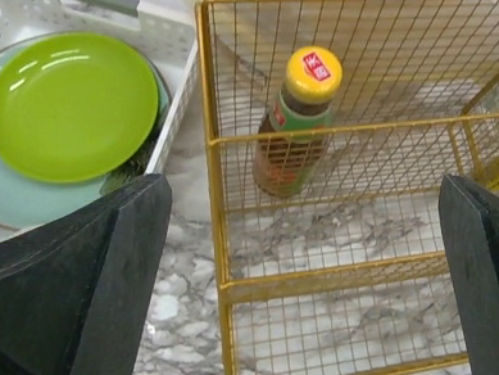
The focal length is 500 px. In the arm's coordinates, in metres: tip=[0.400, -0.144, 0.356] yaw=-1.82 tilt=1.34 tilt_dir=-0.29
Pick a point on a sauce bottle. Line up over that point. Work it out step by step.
Sauce bottle: pixel (284, 159)
Where the gripper would land: (265, 283)
Gap right in the picture ~ 0.009 m
Gap up in the picture ~ 0.086 m
Picture right, in the arm's axes = (cos(yaw), sin(yaw)) = (cos(-1.82), sin(-1.82)) = (-0.247, -0.969)
Picture up, in the arm's axes = (-sin(yaw), cos(yaw)) = (0.969, -0.247)
Move = gap right * picture right + gap up * picture up = 0.009 * (-0.247, -0.969) + 0.086 * (0.969, -0.247) = (0.081, -0.030) m
Goal = tip + move = (0.400, -0.144) + (0.081, -0.030) = (0.481, -0.174) m
Length of the move = sqrt(0.081**2 + (-0.030)**2) = 0.086 m
Lined up before the move (within 0.02 m)? 0.086 >= 0.02, so no
